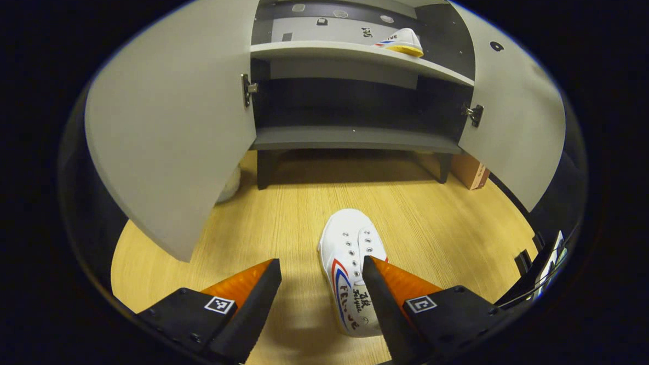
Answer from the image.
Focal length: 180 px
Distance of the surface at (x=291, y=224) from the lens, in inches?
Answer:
11.7 in
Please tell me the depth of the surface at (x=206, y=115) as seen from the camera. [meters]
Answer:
0.132 m
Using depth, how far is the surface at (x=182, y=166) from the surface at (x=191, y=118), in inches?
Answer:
1.9 in
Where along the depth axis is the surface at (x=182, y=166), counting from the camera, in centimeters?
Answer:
10.7 cm
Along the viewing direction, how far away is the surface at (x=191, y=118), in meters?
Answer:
0.109 m
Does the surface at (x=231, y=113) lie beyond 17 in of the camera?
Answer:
no
